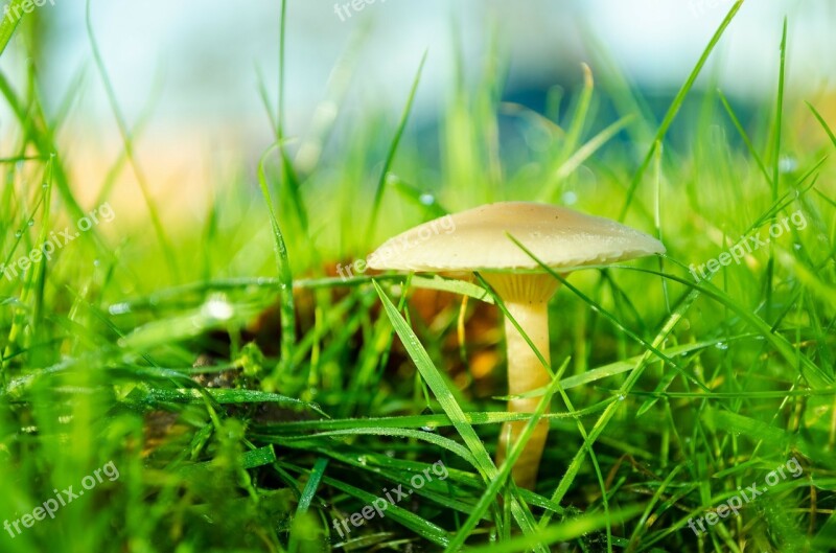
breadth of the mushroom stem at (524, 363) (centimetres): 0.8
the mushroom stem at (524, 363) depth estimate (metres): 0.156
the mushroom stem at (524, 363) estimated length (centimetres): 3.9
